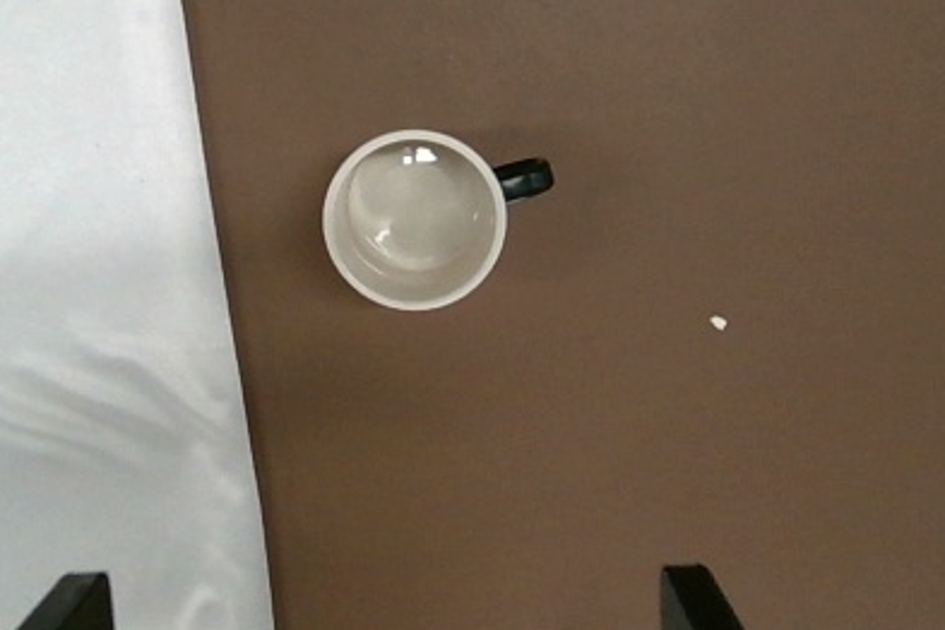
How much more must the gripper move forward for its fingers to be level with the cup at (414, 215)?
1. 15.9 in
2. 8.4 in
1. 15.9 in
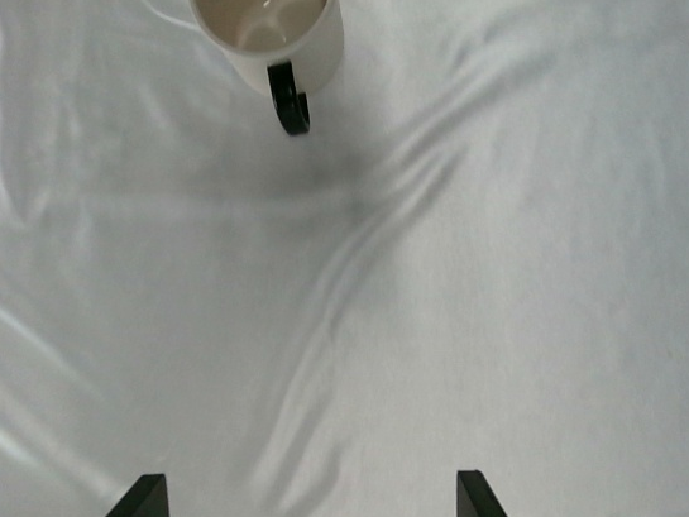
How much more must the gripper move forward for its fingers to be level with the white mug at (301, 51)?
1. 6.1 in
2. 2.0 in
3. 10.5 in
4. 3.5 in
1. 6.1 in
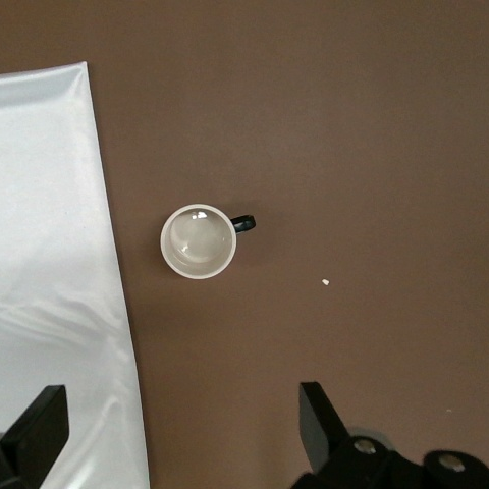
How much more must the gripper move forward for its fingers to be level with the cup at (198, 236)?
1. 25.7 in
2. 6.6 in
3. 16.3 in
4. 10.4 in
3. 16.3 in
